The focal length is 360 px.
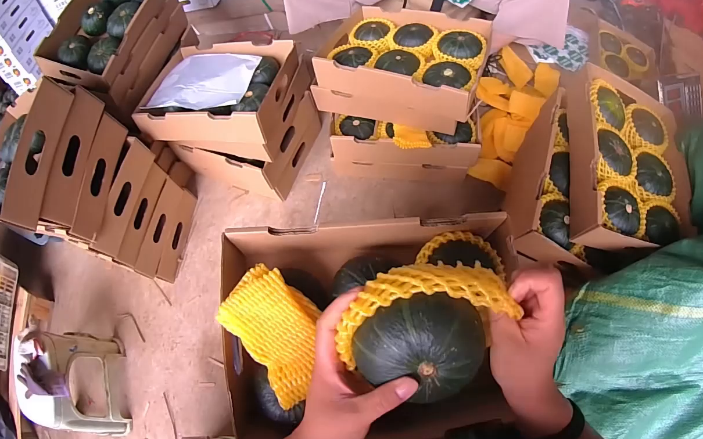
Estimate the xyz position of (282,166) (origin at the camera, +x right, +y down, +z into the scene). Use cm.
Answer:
(-17.2, -12.9, 86.9)

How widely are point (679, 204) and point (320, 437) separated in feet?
2.281

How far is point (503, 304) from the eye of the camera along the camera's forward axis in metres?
0.245

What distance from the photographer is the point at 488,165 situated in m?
0.868

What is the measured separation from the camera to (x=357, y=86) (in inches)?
28.02

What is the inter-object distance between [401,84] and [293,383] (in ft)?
1.802

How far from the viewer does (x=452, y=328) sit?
23.0 cm

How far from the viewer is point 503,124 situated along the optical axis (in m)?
0.871

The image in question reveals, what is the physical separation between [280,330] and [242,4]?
1168 millimetres

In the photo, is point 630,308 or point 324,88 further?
point 324,88

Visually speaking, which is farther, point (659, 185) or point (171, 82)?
point (171, 82)

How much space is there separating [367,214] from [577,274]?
536 mm

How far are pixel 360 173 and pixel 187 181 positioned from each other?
0.514 metres

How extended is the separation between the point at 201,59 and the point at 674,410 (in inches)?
48.38

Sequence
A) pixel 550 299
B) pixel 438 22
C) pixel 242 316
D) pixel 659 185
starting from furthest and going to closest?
pixel 438 22, pixel 659 185, pixel 242 316, pixel 550 299

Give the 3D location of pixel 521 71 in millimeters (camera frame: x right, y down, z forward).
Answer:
(494, -450, 915)

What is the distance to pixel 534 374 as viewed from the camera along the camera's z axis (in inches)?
9.35

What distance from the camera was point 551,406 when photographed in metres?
0.236

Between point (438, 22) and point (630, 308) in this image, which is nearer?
point (630, 308)

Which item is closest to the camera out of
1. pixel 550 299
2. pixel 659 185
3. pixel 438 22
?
pixel 550 299

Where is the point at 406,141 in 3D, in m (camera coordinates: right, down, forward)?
(0.111, -0.161, 0.719)

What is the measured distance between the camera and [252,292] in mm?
363

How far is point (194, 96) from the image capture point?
2.270 feet
